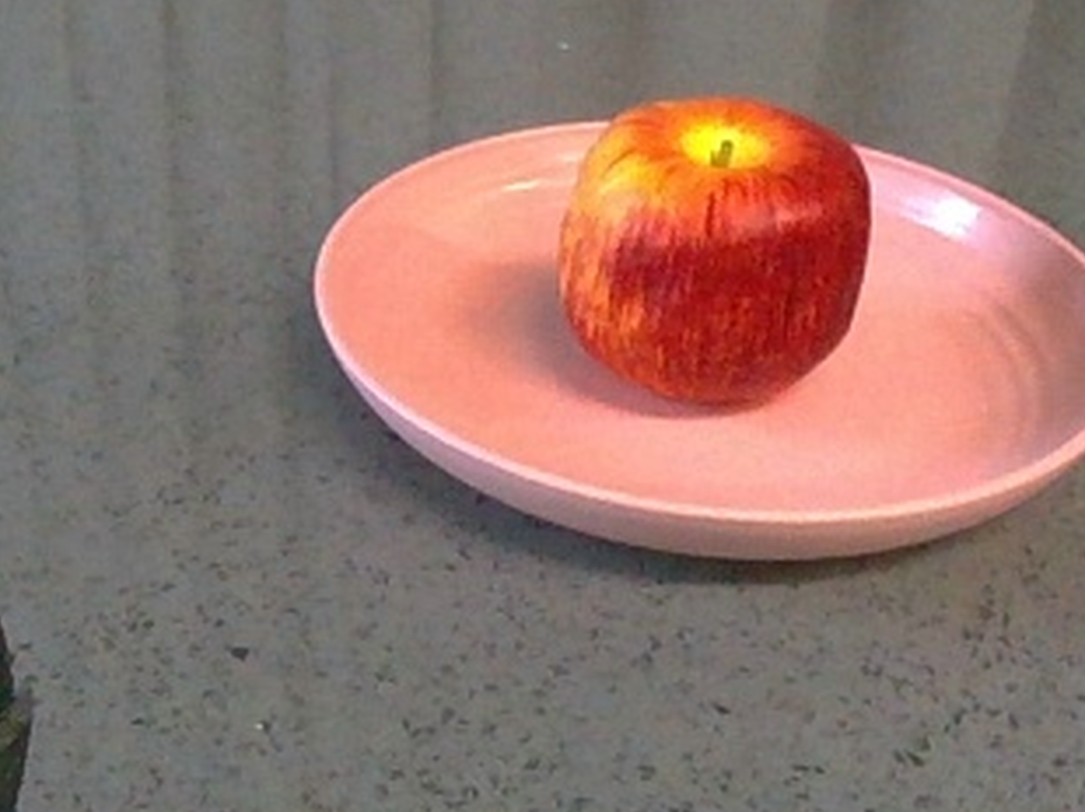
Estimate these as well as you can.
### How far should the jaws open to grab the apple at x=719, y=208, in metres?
0.067 metres

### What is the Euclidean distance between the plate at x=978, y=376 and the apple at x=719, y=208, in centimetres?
9.5 centimetres

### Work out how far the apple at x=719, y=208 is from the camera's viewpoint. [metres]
0.295 metres

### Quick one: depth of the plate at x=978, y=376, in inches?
13.5 inches

